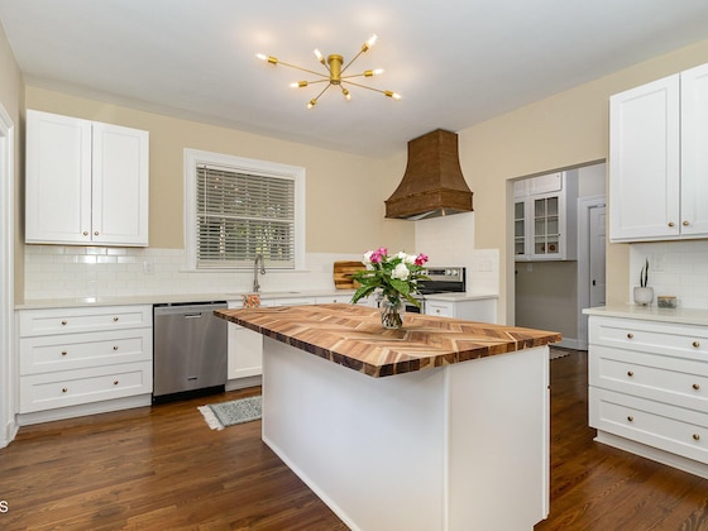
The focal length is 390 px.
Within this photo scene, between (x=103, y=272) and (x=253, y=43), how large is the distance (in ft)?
8.05

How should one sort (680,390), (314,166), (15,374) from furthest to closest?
(314,166)
(15,374)
(680,390)

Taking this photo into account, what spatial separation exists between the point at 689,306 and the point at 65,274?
4.92m

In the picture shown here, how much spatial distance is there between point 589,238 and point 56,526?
5.90 m

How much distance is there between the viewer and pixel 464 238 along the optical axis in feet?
14.6

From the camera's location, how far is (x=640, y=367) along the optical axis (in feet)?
7.71

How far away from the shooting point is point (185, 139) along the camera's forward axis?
4097mm

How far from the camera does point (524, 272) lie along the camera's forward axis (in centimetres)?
596

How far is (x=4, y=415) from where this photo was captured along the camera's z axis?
106 inches

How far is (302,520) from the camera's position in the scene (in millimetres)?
1868

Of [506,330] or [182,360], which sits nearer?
[506,330]

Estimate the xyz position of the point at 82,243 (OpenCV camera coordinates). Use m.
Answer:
(-2.21, -0.18, 3.31)

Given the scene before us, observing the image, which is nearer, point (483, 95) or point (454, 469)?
point (454, 469)

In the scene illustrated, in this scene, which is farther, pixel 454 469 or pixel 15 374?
pixel 15 374

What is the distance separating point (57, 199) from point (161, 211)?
872mm

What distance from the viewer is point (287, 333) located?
168 cm

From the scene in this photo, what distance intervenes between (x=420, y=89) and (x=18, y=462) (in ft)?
12.6

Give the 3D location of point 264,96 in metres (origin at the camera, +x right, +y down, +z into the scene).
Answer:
(-0.78, -1.50, 3.51)

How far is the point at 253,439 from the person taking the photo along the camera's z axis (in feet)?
9.02

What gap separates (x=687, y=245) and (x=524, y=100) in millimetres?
1838

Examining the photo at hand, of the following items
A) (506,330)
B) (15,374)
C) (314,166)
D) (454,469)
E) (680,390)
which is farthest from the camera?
(314,166)

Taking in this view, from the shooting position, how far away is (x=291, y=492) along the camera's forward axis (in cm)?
211

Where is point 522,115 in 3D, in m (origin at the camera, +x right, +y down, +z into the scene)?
(1.65, -1.46, 3.74)
